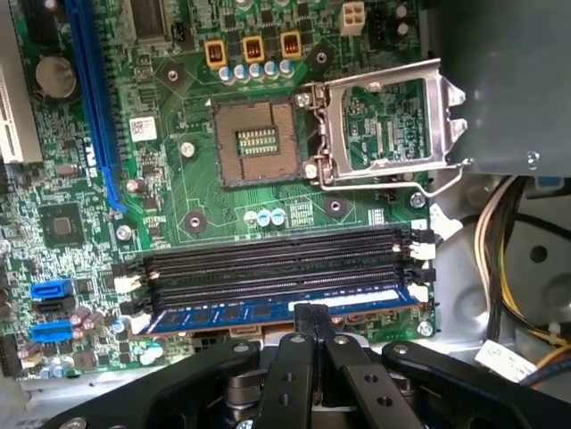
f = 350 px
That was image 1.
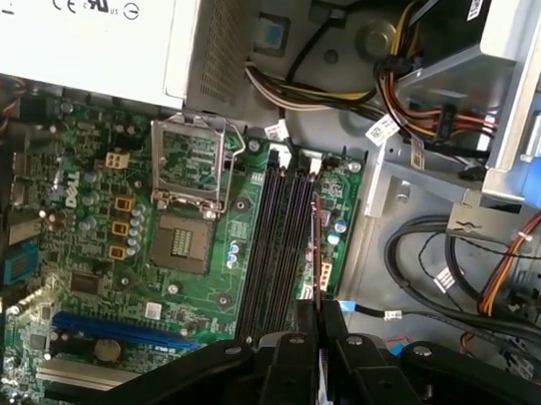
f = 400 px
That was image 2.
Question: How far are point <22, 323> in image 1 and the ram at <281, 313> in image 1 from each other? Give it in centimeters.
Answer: About 14.7 centimeters

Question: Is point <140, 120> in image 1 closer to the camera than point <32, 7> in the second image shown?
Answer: No

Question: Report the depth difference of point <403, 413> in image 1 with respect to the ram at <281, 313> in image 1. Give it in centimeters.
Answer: About -10.2 centimeters

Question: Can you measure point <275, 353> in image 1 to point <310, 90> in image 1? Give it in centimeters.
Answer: About 12.3 centimeters

